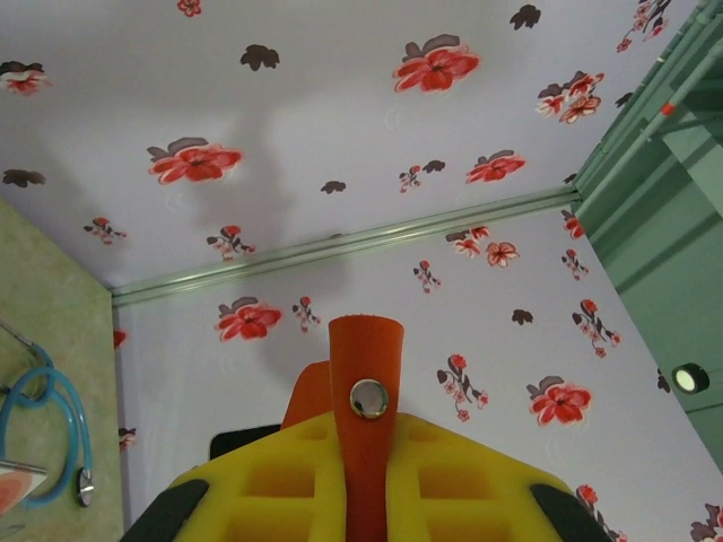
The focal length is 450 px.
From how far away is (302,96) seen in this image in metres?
0.556

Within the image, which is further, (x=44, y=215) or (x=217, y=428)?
(x=217, y=428)

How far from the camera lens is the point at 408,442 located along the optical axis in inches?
3.01

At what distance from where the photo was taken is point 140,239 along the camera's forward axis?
0.704 m

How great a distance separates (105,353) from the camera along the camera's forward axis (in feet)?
2.265

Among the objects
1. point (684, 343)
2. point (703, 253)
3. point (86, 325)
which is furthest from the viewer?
point (684, 343)

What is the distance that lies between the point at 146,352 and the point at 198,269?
173 mm

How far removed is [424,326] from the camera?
2.736ft

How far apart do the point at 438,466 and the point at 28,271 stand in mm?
623

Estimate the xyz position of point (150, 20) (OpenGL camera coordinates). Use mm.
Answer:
(-202, 240, -422)

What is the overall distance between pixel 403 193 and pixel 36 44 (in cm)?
55.6

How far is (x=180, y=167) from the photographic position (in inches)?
23.53

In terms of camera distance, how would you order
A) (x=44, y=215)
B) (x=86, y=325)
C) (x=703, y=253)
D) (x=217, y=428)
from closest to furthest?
(x=44, y=215), (x=86, y=325), (x=217, y=428), (x=703, y=253)

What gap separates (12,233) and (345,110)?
0.434 meters

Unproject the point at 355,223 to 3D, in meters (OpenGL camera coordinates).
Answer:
(-0.012, 0.091, -0.850)

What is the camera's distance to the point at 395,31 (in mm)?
515

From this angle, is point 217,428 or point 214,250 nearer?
point 217,428

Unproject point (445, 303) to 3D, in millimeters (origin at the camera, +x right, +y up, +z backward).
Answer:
(162, -63, -857)

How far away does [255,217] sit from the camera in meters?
0.746

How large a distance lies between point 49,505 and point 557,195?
38.93 inches

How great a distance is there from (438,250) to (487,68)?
1.241 feet

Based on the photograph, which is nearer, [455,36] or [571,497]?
[571,497]

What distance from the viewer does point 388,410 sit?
2.86 inches
